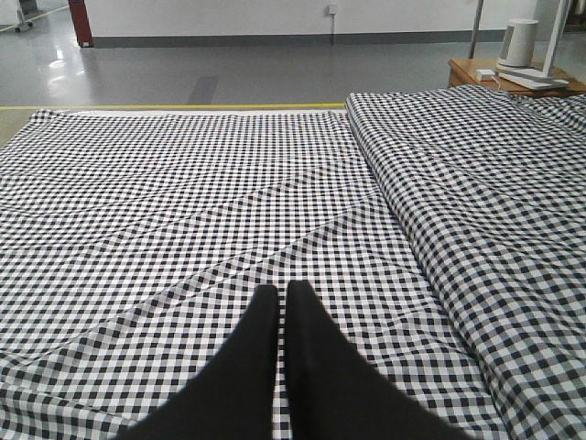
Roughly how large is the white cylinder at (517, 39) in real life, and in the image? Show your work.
True size ~ 18.6 cm
Edges: (513, 66), (522, 19)
Size in the image = sqrt((522 - 513)**2 + (66 - 19)**2) = 48 px
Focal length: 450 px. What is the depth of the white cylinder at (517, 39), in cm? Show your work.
Distance = focal length * true size / size in the image = 450 * 18.6 / 48 = 174.4 cm
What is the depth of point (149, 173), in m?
1.052
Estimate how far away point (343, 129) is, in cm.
125.8
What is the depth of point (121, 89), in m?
3.585
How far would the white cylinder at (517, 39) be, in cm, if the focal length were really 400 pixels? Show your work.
Distance = focal length * true size / size in the image = 400 * 18.6 / 48 = 155.0 cm
